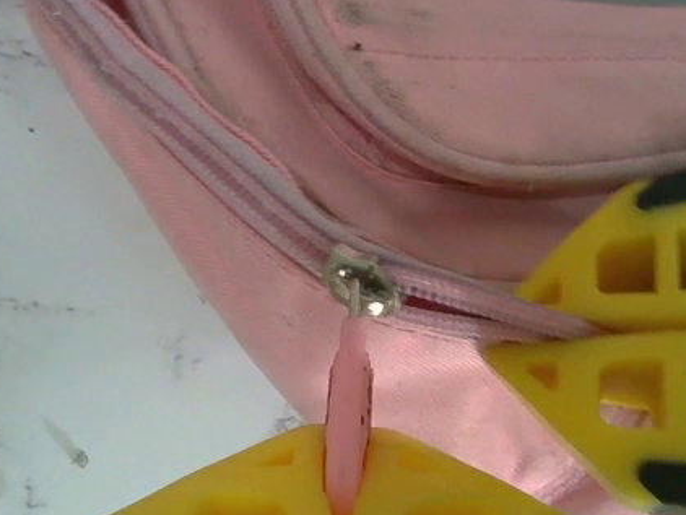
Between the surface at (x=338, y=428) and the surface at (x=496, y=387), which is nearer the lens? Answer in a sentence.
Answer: The surface at (x=338, y=428) is nearer.
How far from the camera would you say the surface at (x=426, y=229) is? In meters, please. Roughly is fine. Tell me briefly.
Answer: 0.15 meters from the camera.
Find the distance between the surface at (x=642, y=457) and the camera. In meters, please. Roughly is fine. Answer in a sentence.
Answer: Its depth is about 0.09 meters.
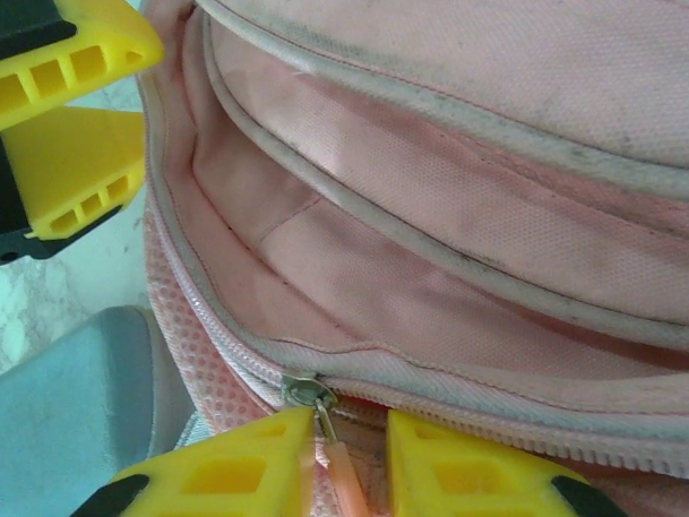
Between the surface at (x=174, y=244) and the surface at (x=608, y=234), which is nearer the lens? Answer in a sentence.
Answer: The surface at (x=608, y=234) is nearer.
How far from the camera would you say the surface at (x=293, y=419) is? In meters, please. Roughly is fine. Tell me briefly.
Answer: 0.08 meters from the camera.
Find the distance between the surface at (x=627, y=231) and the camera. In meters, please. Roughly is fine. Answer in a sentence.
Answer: Its depth is about 0.07 meters.
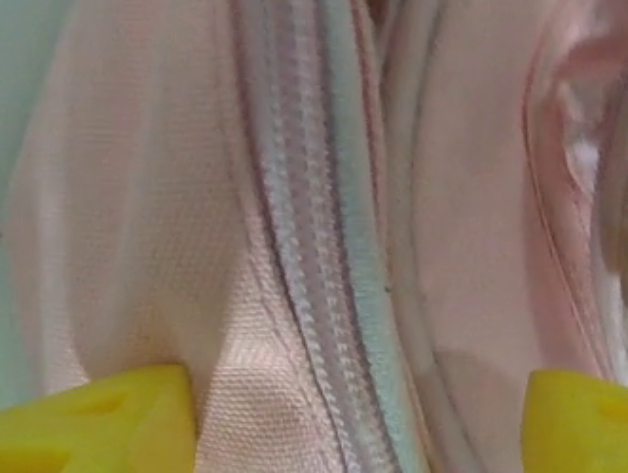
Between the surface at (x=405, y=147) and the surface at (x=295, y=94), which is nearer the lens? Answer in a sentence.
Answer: The surface at (x=295, y=94) is nearer.
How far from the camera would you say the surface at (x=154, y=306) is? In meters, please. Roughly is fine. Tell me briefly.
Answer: 0.09 meters from the camera.
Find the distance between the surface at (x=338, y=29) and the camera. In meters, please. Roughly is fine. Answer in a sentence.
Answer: Its depth is about 0.08 meters.
